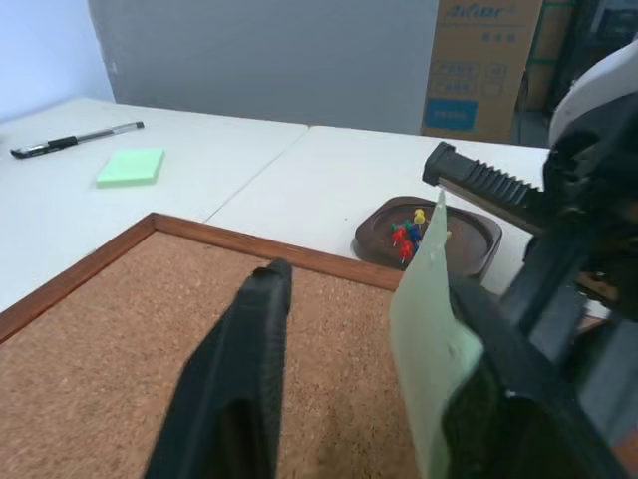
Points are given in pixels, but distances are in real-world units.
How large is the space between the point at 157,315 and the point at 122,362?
0.104 ft

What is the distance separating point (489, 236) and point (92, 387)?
25.3 centimetres

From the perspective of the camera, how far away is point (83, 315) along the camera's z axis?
8.20 inches

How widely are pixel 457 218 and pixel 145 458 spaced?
9.93 inches

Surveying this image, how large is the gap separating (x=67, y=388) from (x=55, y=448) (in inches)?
1.11

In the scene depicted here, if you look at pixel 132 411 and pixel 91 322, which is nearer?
pixel 132 411

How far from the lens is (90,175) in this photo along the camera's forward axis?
0.39m

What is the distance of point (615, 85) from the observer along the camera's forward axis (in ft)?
0.33

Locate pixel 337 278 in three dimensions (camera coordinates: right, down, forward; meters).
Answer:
(0.012, 0.022, 0.235)

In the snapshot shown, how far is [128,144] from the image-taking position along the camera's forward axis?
1.522 ft

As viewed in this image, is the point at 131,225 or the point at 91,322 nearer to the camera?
the point at 91,322

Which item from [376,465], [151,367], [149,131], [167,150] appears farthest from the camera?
[149,131]

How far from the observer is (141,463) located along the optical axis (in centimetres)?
14.4

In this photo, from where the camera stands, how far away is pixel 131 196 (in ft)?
1.15

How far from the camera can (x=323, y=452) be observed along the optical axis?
148 millimetres

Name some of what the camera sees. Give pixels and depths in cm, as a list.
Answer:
- tray (469, 224): 29.5 cm

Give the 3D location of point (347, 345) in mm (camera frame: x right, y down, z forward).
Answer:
(14, 50, 191)

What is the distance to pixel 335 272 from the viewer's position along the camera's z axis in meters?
0.24
